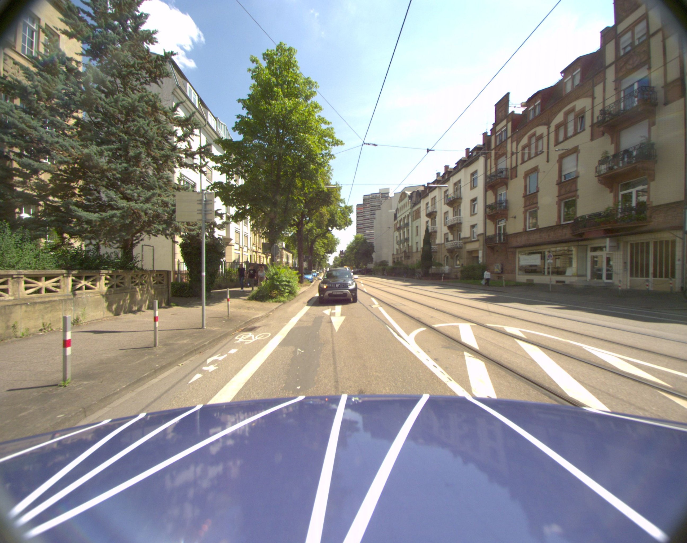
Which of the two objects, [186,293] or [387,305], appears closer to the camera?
[387,305]

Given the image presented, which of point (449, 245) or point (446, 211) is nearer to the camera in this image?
point (449, 245)

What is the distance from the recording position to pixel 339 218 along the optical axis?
1242 inches

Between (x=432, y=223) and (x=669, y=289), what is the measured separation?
1286 inches

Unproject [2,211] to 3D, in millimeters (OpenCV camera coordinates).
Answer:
(-9148, -1658, 6443)

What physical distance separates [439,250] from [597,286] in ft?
82.3

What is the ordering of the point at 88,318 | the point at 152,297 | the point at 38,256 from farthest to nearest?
the point at 152,297, the point at 88,318, the point at 38,256

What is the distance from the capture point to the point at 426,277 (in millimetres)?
33301

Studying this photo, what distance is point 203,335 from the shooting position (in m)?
6.12

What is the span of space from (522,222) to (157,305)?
29.7m

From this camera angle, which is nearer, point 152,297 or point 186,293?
point 152,297

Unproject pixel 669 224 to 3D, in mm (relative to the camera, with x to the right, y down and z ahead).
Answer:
(18545, -2850, 13795)

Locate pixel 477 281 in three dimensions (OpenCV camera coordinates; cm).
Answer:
(1381, 74, 2513)

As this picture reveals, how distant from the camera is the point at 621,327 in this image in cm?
686

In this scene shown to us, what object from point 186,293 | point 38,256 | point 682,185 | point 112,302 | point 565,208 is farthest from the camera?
point 565,208

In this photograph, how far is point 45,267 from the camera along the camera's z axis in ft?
18.6

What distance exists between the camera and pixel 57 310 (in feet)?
18.7

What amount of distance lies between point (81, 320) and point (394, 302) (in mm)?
10471

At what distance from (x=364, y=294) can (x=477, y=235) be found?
919 inches

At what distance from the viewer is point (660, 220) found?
558 inches

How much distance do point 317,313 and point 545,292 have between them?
15832 mm

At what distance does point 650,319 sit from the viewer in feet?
27.8

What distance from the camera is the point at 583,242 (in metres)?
18.4
